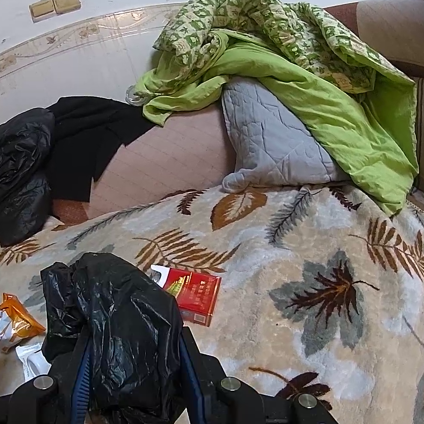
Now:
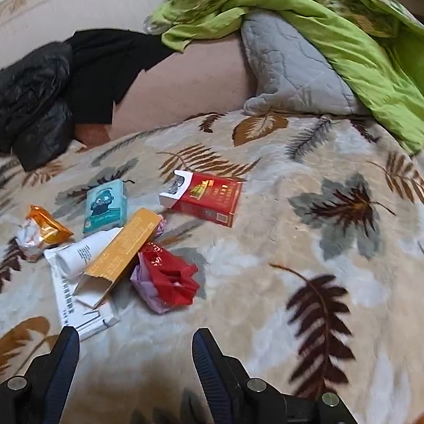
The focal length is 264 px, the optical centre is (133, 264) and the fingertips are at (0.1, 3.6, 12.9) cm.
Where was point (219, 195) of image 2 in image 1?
[196, 293]
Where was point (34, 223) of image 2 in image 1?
[6, 316]
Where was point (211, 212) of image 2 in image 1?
[188, 312]
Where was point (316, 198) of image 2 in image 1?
[298, 287]
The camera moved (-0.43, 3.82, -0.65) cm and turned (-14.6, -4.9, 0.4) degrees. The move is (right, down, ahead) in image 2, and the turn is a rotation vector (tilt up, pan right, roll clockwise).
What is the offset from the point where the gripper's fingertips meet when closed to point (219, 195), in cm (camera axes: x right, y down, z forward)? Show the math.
Match in image 1: (196, 293)
Lens distortion: too large to triangulate
Depth ~ 27.9 cm
Right of the camera ~ 9.6 cm
Down from the camera ~ -7.9 cm
Offset = (right, down, depth) - fingertips = (9.6, -7.9, 27.9) - (0.1, 3.6, 12.9) = (9.5, -11.5, 15.0) cm
Between the fingers? no
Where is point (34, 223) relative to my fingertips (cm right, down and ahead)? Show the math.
Match in image 1: (6, 316)
Lens distortion: too large to triangulate
Depth ~ 30.8 cm
Right of the camera ~ -12.3 cm
Down from the camera ~ -5.1 cm
Offset = (right, down, depth) - fingertips = (-12.3, -5.1, 30.8) - (0.1, 3.6, 12.9) = (-12.4, -8.7, 17.9) cm
Between the fingers? no
